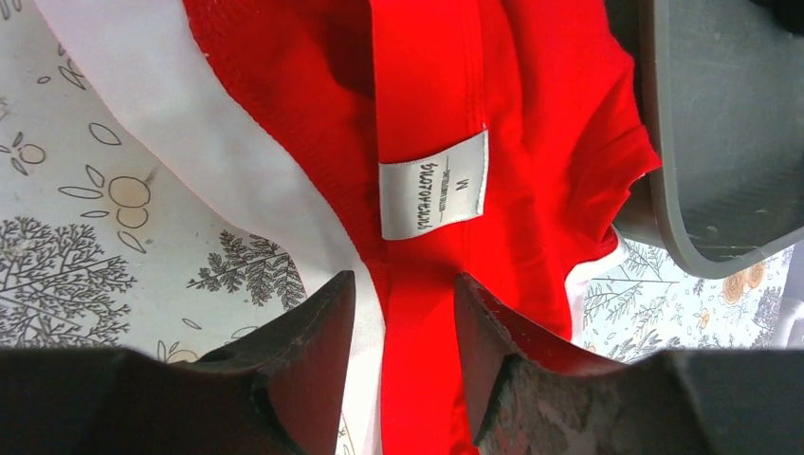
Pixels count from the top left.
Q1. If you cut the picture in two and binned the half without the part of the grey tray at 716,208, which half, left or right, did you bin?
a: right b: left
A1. b

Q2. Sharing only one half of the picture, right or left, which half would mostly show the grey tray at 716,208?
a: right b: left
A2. a

